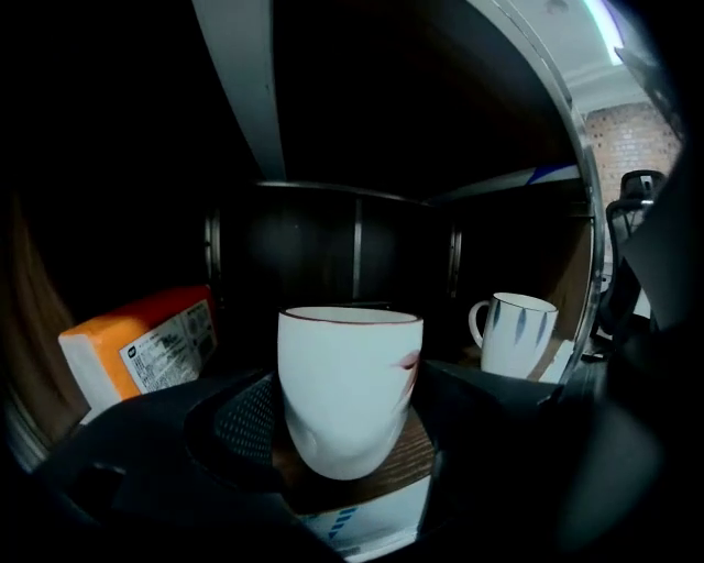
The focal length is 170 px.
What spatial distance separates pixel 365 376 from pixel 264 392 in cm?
4.7

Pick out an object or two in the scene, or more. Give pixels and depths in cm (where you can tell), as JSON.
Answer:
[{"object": "orange box", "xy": [138, 353]}, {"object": "white cup", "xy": [350, 390], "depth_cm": 5.3}]

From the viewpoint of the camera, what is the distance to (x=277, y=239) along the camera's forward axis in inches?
20.19

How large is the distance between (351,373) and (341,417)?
2.1 centimetres

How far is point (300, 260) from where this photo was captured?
54.3 centimetres

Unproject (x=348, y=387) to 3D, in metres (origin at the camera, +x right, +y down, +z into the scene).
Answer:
(-0.001, 0.038, 0.052)

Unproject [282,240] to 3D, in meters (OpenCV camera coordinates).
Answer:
(-0.226, -0.130, 0.517)

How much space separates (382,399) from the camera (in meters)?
0.056

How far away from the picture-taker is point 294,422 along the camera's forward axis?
2.47 inches

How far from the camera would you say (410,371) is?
2.38 inches

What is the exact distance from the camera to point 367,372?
5.2 cm

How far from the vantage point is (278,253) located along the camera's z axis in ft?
1.709

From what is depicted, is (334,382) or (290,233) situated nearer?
(334,382)

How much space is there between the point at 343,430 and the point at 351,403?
16mm

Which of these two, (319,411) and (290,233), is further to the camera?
(290,233)

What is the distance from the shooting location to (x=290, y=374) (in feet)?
0.199
